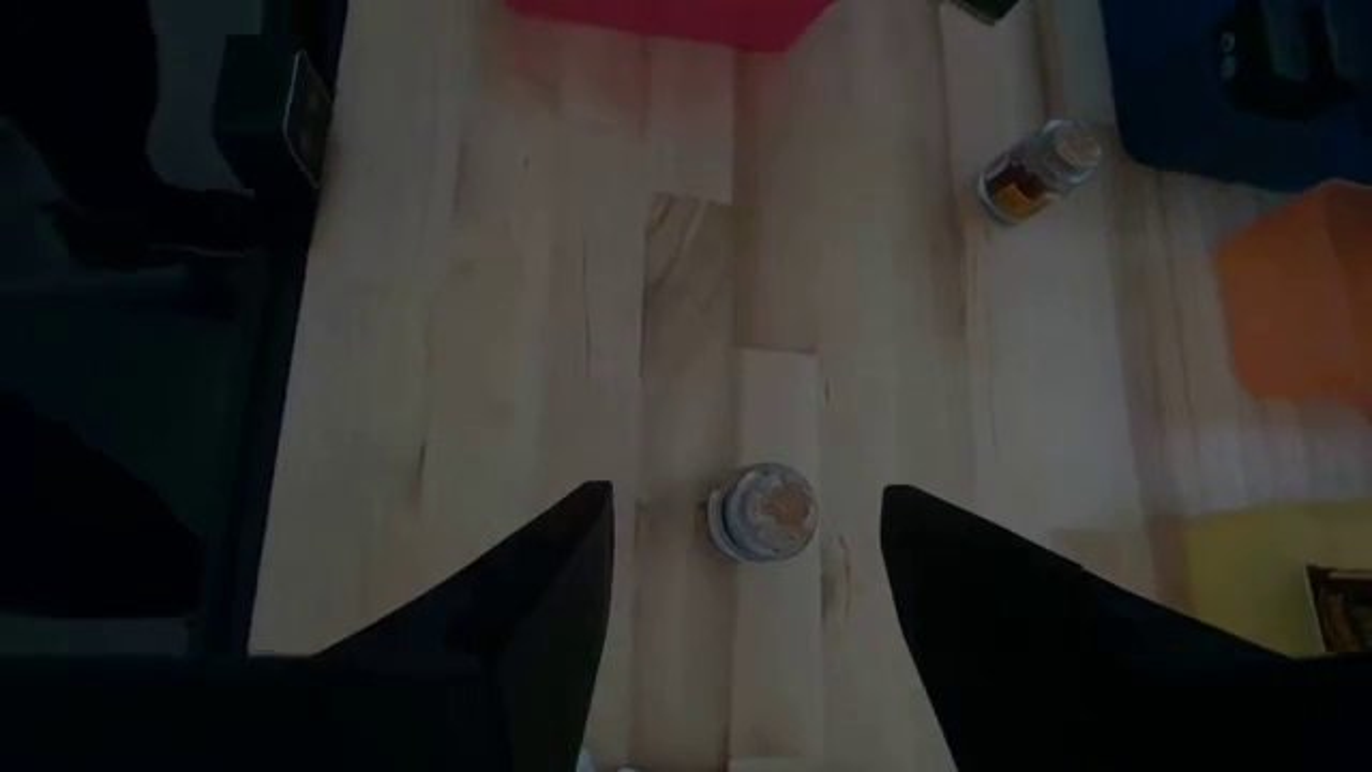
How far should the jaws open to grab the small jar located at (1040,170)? about 0.036 metres
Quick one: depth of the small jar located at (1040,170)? about 0.371 metres
